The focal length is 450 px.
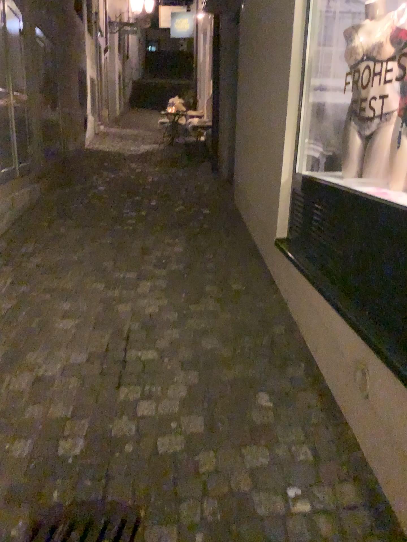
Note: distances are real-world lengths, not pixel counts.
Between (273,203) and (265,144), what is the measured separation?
519 millimetres

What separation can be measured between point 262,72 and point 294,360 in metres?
2.35

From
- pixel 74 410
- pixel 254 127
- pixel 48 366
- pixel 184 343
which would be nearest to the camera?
pixel 74 410

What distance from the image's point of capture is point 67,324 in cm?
269

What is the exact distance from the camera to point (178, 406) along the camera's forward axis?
2.03 m

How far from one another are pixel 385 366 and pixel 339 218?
808 mm

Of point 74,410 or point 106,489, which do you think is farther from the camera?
point 74,410

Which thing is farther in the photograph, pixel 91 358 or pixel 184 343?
pixel 184 343

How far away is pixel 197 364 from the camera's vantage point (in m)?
2.33

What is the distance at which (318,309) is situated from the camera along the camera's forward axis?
220cm

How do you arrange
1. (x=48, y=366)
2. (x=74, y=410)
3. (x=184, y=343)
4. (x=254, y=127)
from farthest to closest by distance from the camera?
(x=254, y=127) > (x=184, y=343) > (x=48, y=366) > (x=74, y=410)

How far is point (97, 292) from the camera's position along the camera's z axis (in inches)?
123

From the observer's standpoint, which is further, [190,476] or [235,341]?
[235,341]

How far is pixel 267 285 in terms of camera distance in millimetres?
3240

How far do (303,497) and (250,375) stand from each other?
28.9 inches

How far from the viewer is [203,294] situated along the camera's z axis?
3129 mm

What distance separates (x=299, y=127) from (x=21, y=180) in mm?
2933

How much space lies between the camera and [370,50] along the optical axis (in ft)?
7.32

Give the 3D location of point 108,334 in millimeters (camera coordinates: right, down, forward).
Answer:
(-548, 403, 2609)

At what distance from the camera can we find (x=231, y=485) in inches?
64.3

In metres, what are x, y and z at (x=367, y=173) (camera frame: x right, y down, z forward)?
(0.92, -0.51, 2.53)

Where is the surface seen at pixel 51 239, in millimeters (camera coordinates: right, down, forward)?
(-1362, -232, 4039)

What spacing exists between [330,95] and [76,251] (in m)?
2.32
